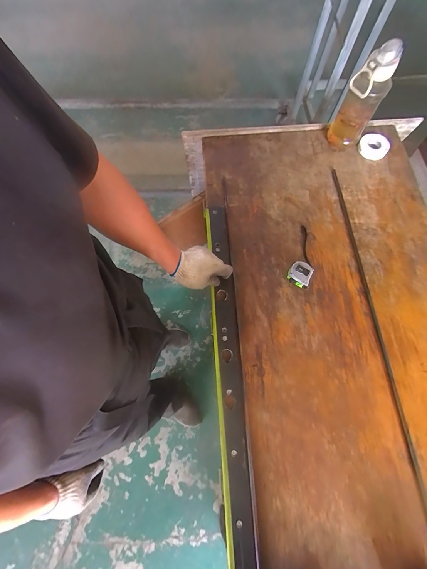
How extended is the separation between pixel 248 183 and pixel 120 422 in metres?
0.693

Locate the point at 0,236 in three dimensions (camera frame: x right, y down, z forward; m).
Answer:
(-0.146, -0.033, 0.170)

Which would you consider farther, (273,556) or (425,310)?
(425,310)

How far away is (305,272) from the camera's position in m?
0.629

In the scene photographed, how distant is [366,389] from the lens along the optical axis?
0.567 metres

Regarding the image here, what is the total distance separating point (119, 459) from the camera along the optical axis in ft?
3.846

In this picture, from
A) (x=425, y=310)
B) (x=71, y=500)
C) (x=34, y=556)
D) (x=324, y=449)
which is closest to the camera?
(x=71, y=500)

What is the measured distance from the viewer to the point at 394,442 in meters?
0.527

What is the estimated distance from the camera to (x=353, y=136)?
0.738 metres

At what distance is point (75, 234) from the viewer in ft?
0.774

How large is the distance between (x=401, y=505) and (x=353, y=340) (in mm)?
323

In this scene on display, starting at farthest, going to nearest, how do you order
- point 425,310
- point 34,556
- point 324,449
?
point 34,556 > point 425,310 > point 324,449

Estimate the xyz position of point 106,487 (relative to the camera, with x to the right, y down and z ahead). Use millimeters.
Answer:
(-484, 926, 1124)

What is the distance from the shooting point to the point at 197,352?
1.338m

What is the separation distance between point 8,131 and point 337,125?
0.845 meters

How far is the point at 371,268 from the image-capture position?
66.3cm

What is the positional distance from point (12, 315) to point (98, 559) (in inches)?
58.01

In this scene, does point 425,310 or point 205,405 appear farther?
point 205,405

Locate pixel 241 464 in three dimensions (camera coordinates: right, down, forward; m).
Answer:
(0.058, 0.373, 0.513)

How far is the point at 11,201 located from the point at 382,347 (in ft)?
2.394

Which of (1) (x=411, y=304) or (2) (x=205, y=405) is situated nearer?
(1) (x=411, y=304)

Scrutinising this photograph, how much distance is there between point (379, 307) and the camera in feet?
2.066

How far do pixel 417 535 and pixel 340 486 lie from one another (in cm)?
14.7
